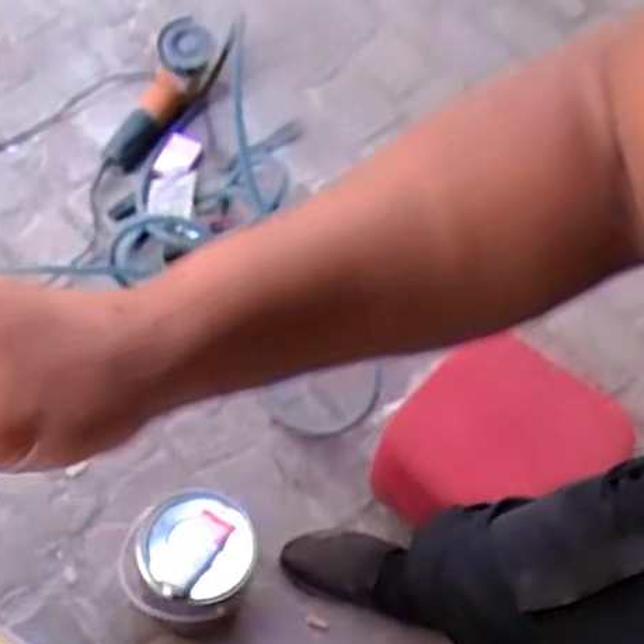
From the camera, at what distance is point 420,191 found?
1.385 feet

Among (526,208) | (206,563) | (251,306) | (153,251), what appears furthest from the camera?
(153,251)

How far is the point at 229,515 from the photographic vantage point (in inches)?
48.59

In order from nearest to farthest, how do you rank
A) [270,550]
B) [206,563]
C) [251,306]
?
[251,306] < [206,563] < [270,550]

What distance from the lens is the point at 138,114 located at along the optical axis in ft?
5.41

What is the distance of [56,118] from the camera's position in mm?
1725

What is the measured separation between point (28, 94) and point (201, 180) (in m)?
0.37

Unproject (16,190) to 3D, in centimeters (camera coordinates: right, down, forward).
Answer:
(-51.7, -22.5, 162.6)

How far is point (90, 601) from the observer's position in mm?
1326

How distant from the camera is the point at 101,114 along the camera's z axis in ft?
5.59

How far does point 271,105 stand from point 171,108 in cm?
17.0

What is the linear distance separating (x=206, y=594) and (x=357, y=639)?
0.895 feet

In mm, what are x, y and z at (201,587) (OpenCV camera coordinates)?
(-149, 329, 1188)

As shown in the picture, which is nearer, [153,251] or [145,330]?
[145,330]

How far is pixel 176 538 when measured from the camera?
1198 mm

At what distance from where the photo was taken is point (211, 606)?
1.21m

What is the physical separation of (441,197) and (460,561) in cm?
48.6

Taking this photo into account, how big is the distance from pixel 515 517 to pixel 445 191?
18.93 inches

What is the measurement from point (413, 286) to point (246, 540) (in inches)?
35.09

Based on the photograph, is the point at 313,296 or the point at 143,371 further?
the point at 313,296

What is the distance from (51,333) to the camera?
323mm

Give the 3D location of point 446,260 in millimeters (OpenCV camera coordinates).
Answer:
(49, -24, 405)
